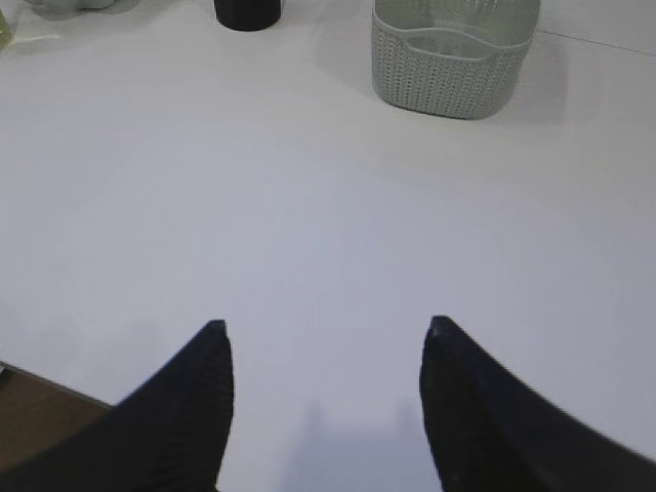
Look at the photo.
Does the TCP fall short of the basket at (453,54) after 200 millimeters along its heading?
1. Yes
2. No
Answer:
1
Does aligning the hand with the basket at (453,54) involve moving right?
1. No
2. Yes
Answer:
2
